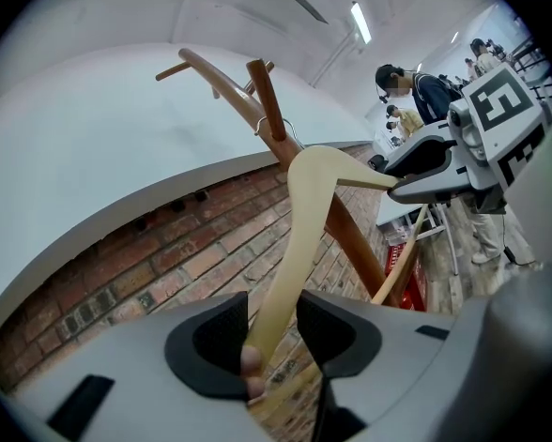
What's the straight distance from the surface at (298, 150) over to the surface at (233, 165)?
[A] 0.493 m
[B] 0.262 m
[C] 1.739 m
[D] 0.926 m
B

What's the straight distance from the surface at (356, 218) over to the surface at (215, 311)?
[A] 0.958 m
[B] 4.079 m
[C] 1.977 m
[D] 0.464 m
A

What's the straight distance from the surface at (291, 336) over to the surface at (189, 130)?
[A] 0.336 m
[B] 0.657 m
B

Which one is closer to the lens, the surface at (298, 150) or the surface at (189, 130), in this image?
[A] the surface at (298, 150)
[B] the surface at (189, 130)
A

Who's closer to the camera, the surface at (291, 336) or the surface at (269, 293)?
[A] the surface at (269, 293)
[B] the surface at (291, 336)
A

How far off is the surface at (356, 218) from whoever took this picture?
[A] 0.850 m
[B] 2.500 m
[C] 0.496 m
[D] 1.458 m
A

depth of the surface at (215, 311)
[A] 0.016 m
[B] 0.070 m
[C] 0.026 m
[D] 0.043 m
B

What is the depth value of the surface at (233, 165)?
[A] 0.681 m
[B] 0.374 m
B

